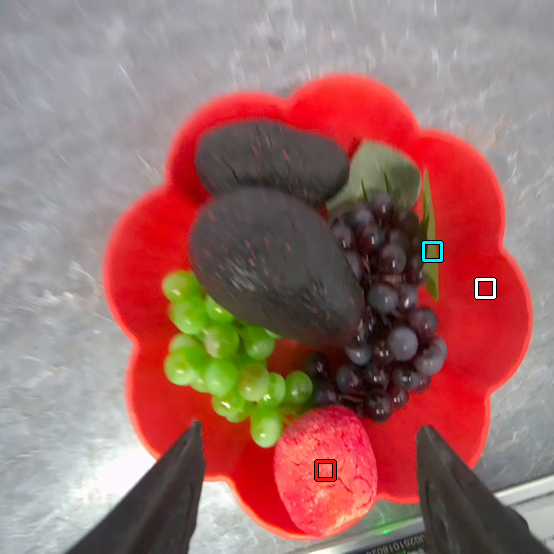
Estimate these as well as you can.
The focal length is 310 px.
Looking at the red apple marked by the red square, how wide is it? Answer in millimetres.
51 mm
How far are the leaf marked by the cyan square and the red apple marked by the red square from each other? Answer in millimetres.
123 mm
